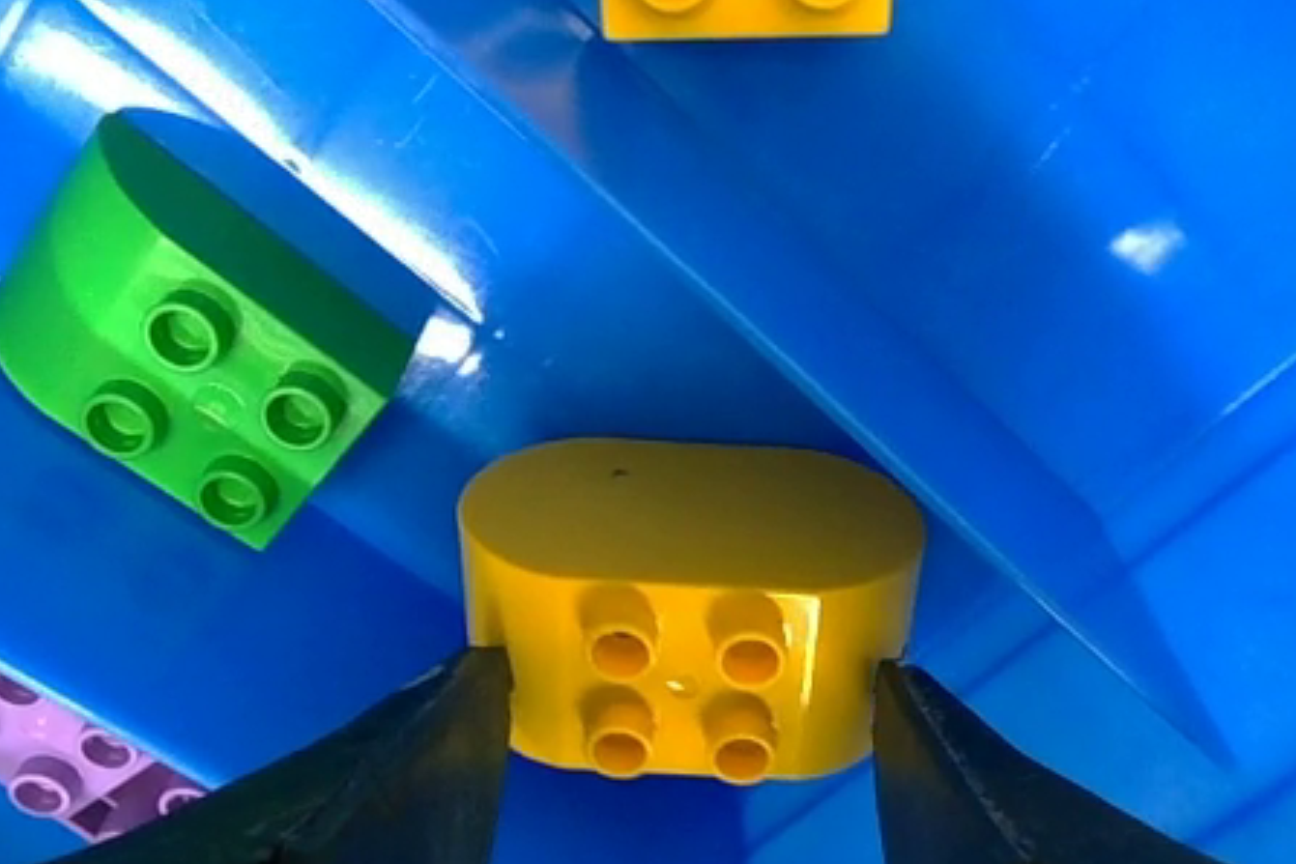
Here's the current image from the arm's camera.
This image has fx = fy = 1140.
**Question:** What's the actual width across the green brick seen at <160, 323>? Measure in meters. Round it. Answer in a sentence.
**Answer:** The physical width of the green brick seen at <160, 323> comes out to 0.05 meters.

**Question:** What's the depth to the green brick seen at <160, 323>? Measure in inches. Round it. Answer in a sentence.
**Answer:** The z-distance from the camera to the green brick seen at <160, 323> is 5 inches.

